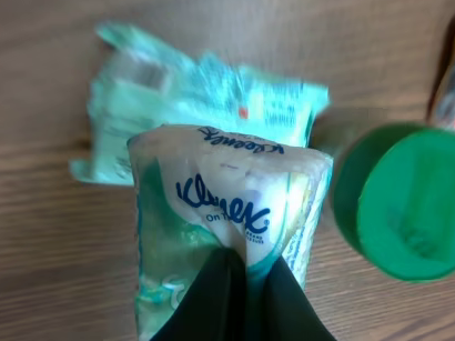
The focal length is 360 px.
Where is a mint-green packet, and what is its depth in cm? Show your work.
Position in the image: (154, 89)
Opposite edges: (90, 100), (307, 141)
Span in pixels = √((307 - 90)² + (141 - 100)²) = 221 px
Real span ≈ 10.7 cm
Distance = focal length · real span / span in pixels = 360 · 10.7 / 221 = 17.4 cm
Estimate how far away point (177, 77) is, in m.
0.18
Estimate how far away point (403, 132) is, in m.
0.14
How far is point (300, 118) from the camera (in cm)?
18.0
